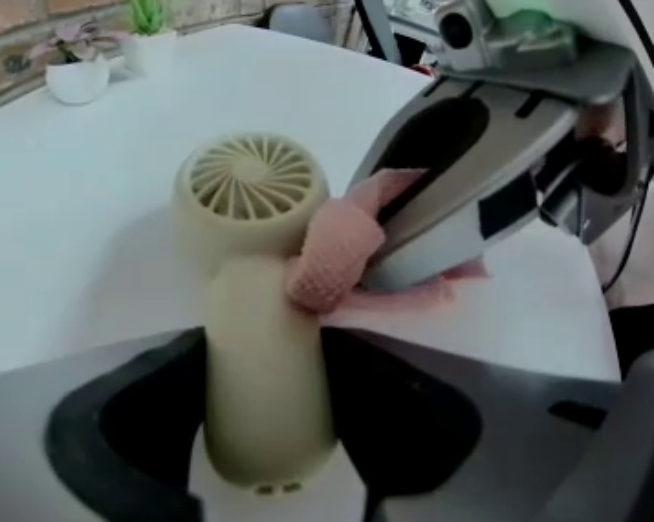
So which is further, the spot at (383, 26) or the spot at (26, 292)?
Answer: The spot at (383, 26).
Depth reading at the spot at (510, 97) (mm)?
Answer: Approx. 93 millimetres.
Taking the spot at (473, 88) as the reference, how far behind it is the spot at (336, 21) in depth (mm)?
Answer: Approx. 910 millimetres.
